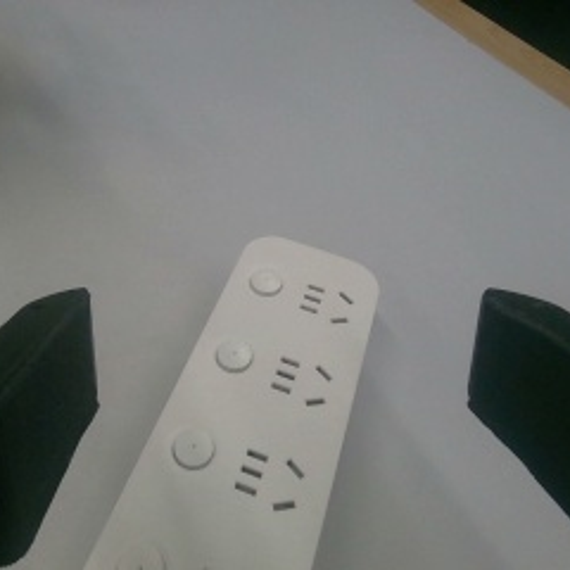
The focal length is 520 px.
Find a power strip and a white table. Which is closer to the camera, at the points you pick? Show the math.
Power strip: at (245, 416), depth ≈ 19.6 cm
White table: at (222, 131), depth ≈ 36.6 cm
Depths: 19.6 < 36.6
Closer to the camera: power strip
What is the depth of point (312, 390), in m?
0.205
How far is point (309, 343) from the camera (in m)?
0.219
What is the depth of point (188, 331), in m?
0.256
